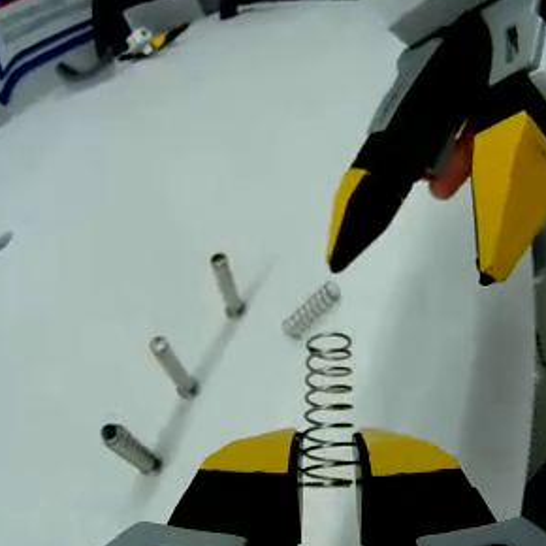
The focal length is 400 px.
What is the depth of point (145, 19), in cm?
123.4
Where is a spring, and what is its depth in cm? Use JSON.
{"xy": [313, 309], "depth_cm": 29.2}
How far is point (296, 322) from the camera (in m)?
0.285
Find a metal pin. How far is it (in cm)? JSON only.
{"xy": [115, 437], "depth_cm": 17.5}
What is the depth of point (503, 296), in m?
0.297
